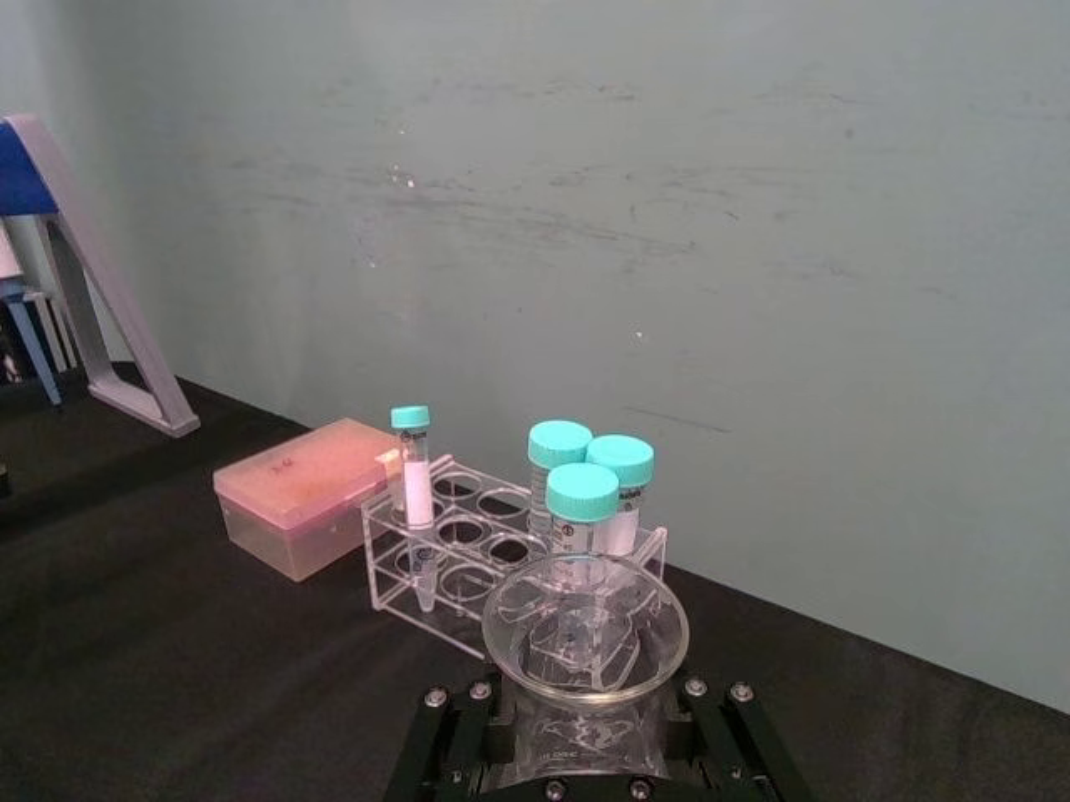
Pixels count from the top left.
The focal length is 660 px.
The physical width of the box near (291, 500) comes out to 0.118 metres.
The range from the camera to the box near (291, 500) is 0.420 metres.
